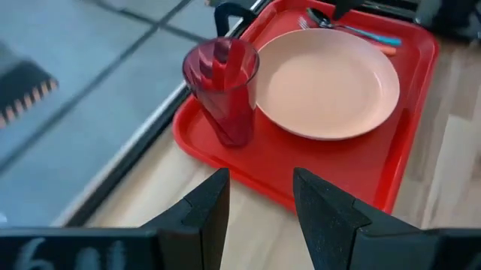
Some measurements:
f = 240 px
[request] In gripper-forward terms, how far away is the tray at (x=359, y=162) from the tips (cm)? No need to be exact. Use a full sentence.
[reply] To be level with the tray at (x=359, y=162), the gripper must still advance 24cm.
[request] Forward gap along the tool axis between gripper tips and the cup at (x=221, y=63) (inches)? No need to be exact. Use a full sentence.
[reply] Only counting the approach direction, the cup at (x=221, y=63) is forward of the fingertip plane by 9in.
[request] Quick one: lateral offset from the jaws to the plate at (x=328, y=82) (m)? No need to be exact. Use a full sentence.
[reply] Taken left-right from the claw, the plate at (x=328, y=82) is located 0.15m to the right.
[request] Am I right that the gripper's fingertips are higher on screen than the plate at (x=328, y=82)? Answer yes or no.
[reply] No.
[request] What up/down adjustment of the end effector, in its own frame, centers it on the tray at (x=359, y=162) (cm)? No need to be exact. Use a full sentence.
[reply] The gripper's vertical error to the tray at (x=359, y=162), expressed in its own frame, is 11cm down.
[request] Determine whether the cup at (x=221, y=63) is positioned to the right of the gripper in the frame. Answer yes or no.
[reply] no
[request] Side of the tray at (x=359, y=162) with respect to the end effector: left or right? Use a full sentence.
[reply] To line up with the tray at (x=359, y=162), the gripper must shift right.
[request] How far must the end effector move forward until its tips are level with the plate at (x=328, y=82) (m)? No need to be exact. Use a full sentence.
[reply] Projected onto the approach axis, the distance from the fingertips to the plate at (x=328, y=82) comes to 0.37m.
